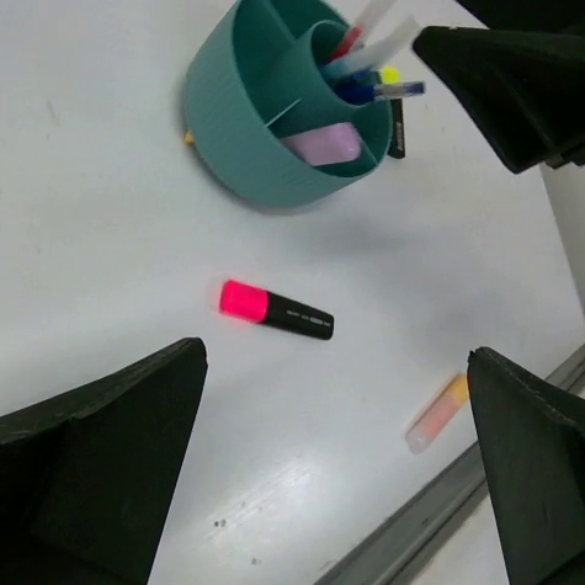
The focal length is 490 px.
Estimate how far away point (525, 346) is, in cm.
67.3
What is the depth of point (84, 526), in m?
0.086
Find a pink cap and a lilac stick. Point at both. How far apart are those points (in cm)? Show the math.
Pink cap: pixel (243, 301), depth ≈ 36.4 cm
Lilac stick: pixel (323, 144), depth ≈ 29.3 cm
Difference in the image plane ≈ 11.5 cm
Depth difference = 36.4 - 29.3 = 7.1 cm
Total distance = sqrt(difference in the image plane^2 + depth difference^2) = sqrt(11.5^2 + 7.1^2) = 13.5 cm
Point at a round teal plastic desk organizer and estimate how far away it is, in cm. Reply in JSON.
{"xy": [243, 148], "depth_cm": 33.0}
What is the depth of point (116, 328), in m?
0.312
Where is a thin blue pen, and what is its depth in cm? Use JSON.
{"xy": [372, 90], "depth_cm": 33.6}
